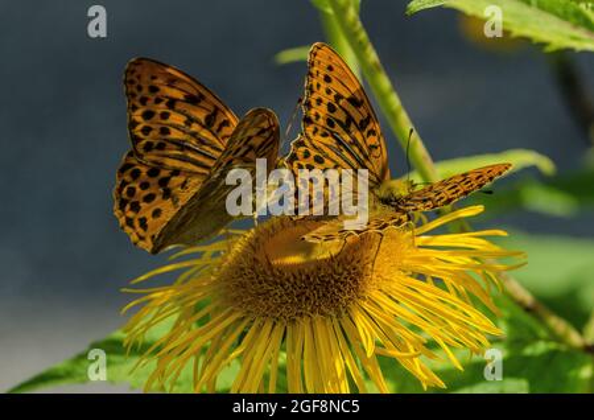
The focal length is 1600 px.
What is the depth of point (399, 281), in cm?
35.2
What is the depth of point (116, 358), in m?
0.378
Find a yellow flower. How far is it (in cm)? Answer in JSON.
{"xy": [321, 305], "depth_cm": 35.4}
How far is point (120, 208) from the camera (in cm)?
37.2
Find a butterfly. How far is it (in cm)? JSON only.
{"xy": [361, 148], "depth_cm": 34.6}
